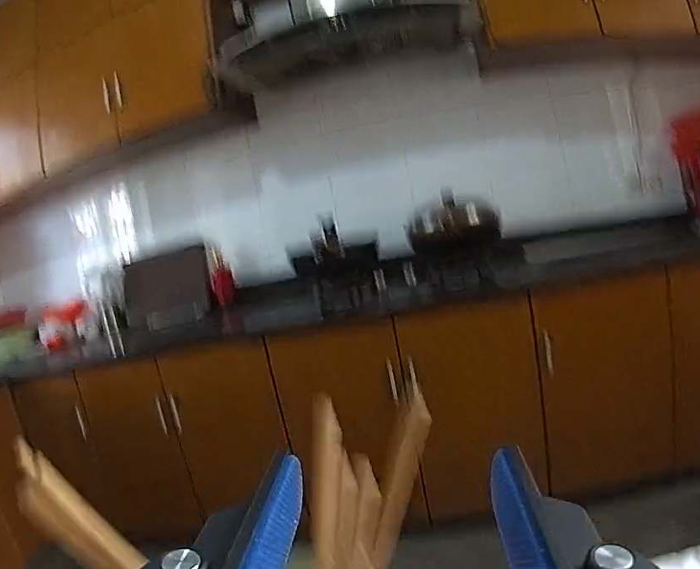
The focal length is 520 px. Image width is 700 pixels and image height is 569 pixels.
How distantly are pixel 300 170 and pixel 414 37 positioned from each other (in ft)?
2.210

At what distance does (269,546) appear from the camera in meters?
0.088

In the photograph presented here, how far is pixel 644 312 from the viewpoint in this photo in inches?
50.31

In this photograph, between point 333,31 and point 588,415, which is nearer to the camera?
point 588,415

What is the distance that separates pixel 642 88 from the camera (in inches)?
67.36

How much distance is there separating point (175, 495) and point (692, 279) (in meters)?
1.776

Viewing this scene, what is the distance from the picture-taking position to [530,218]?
72.97 inches

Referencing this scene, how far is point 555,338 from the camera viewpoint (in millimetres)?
1333

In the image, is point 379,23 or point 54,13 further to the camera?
point 54,13

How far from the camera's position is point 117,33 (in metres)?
1.663

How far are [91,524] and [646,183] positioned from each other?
6.754 ft

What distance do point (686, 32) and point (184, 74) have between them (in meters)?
1.713

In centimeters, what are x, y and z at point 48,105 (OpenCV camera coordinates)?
(-122.5, -74.1, 175.1)

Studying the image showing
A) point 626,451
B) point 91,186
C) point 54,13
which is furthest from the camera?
point 91,186

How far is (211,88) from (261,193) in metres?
0.511

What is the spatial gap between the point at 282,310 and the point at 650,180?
1.463 metres

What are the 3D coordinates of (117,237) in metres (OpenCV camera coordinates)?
(-1.055, -0.229, 2.178)

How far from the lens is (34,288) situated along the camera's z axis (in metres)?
2.304

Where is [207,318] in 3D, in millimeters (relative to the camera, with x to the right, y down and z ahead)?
(-519, 117, 1840)

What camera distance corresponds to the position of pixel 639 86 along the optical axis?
171.2 cm

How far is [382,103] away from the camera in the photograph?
190.5cm

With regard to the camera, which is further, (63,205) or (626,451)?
(63,205)

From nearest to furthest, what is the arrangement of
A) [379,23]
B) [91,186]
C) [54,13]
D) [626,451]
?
[626,451], [379,23], [54,13], [91,186]
